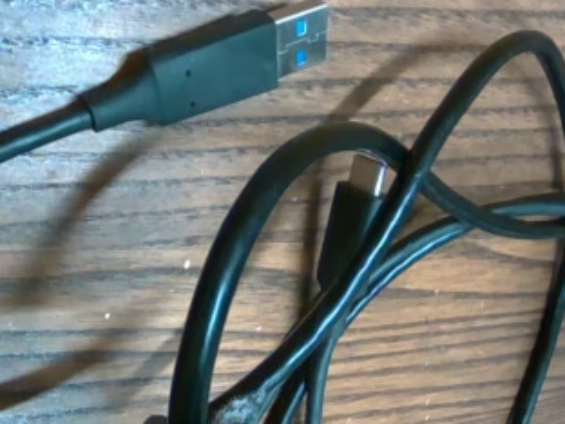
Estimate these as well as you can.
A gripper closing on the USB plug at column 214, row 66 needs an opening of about 0.6 inches.
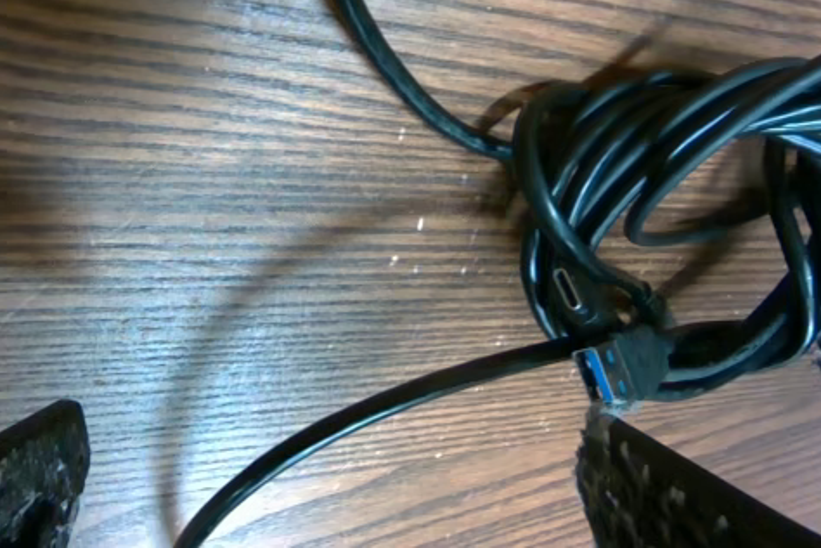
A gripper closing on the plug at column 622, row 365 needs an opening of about 0.7 inches.
